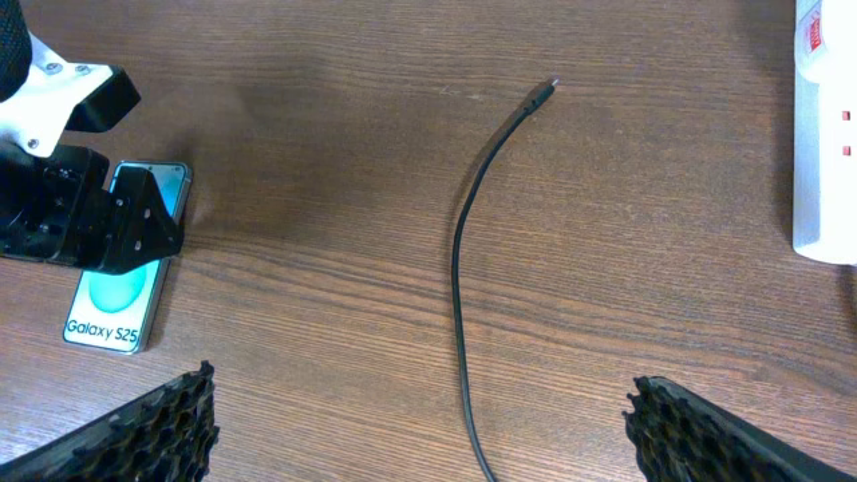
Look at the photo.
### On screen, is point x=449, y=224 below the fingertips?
Nope.

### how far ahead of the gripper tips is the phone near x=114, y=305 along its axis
Approximately 7.7 in.

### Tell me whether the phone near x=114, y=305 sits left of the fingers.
Yep.

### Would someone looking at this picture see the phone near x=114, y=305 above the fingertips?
Yep.

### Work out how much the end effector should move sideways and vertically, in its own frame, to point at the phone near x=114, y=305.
Left: 9.0 in and down: 4.1 in.

